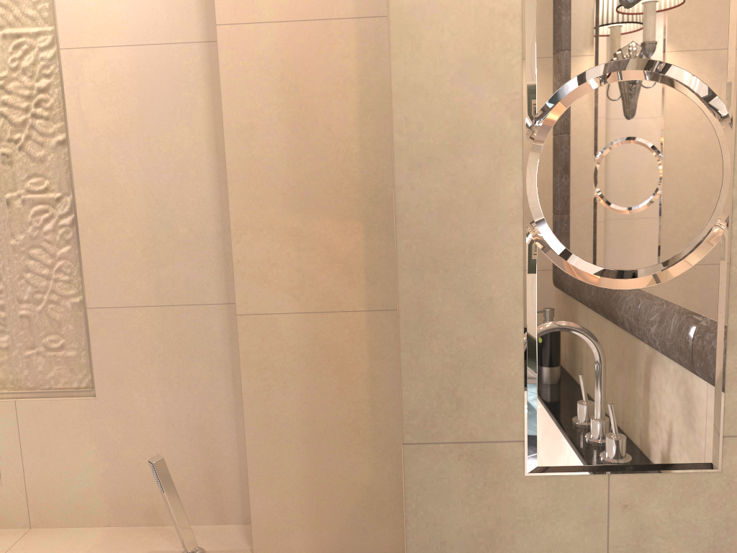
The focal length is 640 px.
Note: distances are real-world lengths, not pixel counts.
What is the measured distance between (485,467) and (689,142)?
15.8 inches

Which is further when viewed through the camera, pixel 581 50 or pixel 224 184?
pixel 224 184

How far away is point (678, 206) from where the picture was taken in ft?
2.14

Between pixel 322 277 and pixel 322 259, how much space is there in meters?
0.04

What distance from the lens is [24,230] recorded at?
5.38 ft

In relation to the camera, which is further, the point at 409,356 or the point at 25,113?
the point at 25,113

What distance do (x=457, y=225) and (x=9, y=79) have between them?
4.66ft

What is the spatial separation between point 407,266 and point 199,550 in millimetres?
1208

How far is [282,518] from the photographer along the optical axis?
1538mm

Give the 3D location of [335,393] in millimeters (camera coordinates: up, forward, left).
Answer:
(-273, 1489, 78)

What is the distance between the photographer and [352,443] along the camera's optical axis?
151 cm

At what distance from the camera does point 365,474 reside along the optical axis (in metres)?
1.52

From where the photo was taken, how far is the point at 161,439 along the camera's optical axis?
66.1 inches

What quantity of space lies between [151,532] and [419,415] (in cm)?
128

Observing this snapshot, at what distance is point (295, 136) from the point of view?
141cm

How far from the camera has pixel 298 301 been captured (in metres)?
1.46

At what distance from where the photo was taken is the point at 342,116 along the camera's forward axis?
1.40 m

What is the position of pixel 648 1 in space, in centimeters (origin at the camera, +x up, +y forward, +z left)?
(27, 62, -27)

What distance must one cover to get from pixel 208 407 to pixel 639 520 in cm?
120

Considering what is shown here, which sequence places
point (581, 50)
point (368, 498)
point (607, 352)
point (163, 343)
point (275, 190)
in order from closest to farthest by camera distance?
point (581, 50)
point (607, 352)
point (275, 190)
point (368, 498)
point (163, 343)

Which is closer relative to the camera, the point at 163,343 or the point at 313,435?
the point at 313,435

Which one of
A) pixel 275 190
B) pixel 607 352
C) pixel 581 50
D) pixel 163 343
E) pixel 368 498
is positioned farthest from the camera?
pixel 163 343

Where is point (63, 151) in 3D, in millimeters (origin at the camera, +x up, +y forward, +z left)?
(315, 1608, 768)
